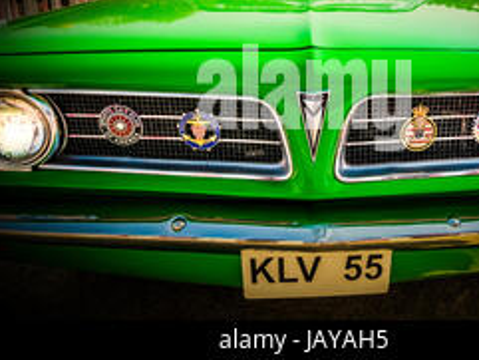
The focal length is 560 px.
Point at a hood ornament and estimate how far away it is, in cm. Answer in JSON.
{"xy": [313, 118], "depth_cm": 119.3}
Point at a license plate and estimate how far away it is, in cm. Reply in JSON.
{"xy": [315, 273], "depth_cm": 121.6}
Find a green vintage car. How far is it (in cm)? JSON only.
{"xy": [307, 122], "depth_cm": 119.3}
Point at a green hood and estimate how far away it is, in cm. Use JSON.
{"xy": [305, 22], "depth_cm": 134.1}
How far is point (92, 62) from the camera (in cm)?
122.8
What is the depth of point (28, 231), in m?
1.231
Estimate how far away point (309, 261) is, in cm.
119.9
